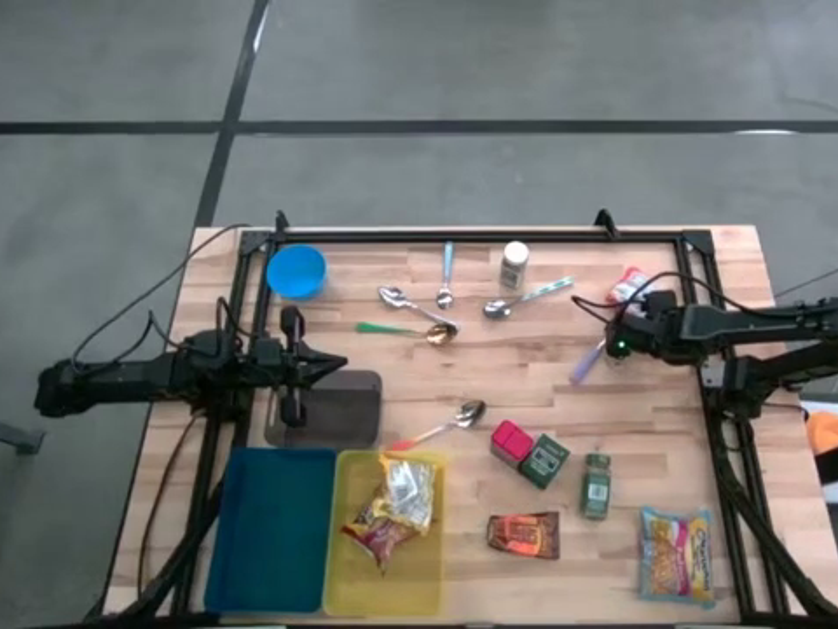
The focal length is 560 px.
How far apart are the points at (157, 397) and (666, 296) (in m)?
0.873
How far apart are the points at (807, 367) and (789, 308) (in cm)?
11.8
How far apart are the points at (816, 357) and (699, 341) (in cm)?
16.2
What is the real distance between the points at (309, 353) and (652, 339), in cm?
53.7
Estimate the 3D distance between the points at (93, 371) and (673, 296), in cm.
94.9
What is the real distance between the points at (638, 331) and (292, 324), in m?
0.545
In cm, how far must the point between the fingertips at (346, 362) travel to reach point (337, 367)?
1.6
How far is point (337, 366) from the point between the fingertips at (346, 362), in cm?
1.6
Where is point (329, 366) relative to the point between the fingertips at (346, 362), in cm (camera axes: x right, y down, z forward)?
-2.5, 0.4, -1.3
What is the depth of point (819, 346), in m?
0.786
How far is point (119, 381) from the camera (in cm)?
85.7
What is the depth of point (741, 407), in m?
0.909
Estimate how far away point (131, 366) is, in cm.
86.8
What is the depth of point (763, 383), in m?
0.866
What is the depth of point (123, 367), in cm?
86.6
